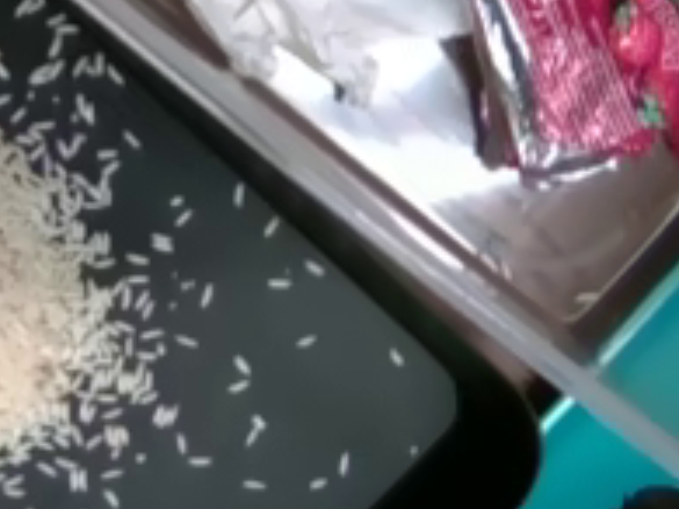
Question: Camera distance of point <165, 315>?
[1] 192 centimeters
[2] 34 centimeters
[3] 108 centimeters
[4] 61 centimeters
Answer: [2] 34 centimeters

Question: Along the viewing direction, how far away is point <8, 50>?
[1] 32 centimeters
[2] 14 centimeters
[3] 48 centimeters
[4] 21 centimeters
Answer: [1] 32 centimeters

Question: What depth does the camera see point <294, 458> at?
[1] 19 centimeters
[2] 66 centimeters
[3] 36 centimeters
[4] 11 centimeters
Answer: [3] 36 centimeters

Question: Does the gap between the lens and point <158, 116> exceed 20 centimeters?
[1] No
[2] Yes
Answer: [2] Yes

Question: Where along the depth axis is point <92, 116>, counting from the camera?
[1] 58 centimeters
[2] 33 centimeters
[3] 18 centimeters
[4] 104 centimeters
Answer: [2] 33 centimeters

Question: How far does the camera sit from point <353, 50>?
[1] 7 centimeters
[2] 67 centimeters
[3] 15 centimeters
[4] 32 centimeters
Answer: [4] 32 centimeters

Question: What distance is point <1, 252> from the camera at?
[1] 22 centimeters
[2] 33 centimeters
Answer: [2] 33 centimeters

